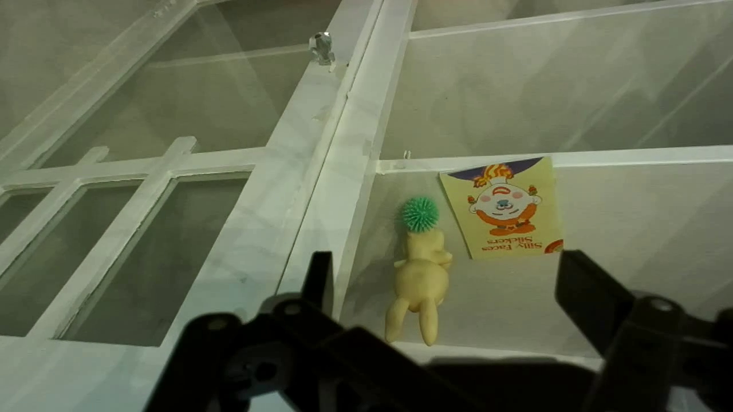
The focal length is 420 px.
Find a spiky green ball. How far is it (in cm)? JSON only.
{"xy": [421, 215], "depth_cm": 43.9}
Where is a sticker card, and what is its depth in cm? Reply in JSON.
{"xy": [509, 209], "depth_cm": 44.1}
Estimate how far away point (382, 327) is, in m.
0.709
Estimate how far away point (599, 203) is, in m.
0.413
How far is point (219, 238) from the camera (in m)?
0.334
